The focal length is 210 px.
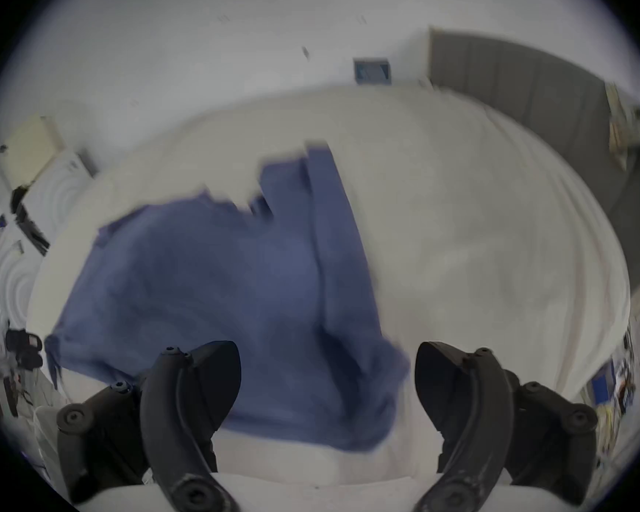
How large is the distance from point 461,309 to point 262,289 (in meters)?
0.197

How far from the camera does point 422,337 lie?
0.160 metres

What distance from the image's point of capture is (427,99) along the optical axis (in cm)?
47.3

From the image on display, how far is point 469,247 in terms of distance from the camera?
197 millimetres

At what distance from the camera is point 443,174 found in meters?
0.266

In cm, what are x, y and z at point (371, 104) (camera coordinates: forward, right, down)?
(46.5, 13.8, -41.6)

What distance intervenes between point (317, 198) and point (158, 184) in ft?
1.354

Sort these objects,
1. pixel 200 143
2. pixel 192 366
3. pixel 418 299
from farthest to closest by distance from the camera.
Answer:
pixel 200 143 → pixel 418 299 → pixel 192 366

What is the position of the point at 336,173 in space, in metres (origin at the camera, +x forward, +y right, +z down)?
(0.269, 0.022, -0.111)

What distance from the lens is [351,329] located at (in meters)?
0.162

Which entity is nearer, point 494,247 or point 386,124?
point 494,247

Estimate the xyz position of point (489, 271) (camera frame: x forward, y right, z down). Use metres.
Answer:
(0.177, 0.183, 0.018)

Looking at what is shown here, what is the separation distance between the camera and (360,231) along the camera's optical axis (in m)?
0.230

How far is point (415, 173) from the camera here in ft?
0.895

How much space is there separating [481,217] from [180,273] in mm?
392

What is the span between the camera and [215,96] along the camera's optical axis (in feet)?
2.490

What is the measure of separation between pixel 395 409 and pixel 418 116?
549 mm

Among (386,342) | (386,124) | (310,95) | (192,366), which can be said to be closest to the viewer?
(192,366)

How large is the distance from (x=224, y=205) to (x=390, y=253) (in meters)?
0.235

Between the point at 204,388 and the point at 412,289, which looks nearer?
the point at 204,388

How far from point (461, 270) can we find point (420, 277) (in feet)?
0.160

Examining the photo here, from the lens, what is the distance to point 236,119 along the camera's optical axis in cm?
55.9
